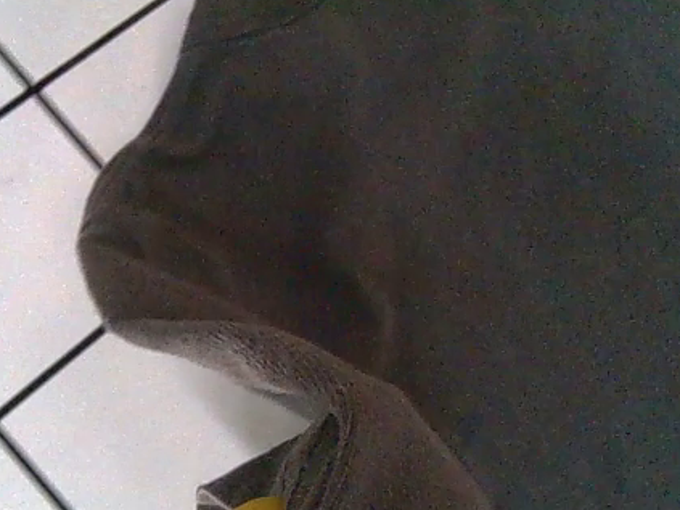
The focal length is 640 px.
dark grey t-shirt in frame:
yes
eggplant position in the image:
no eggplant in this image
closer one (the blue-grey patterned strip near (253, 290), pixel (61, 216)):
no blue-grey patterned strip in this image
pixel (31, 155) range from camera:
0.262 m
